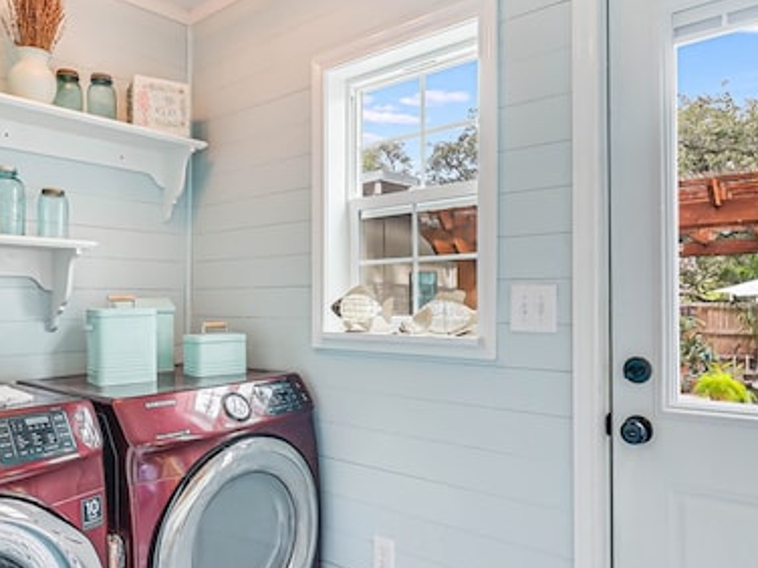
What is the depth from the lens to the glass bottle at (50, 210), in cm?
209.0
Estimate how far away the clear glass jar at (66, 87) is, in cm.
214.1
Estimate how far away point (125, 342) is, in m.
1.948
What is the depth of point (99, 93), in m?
2.207
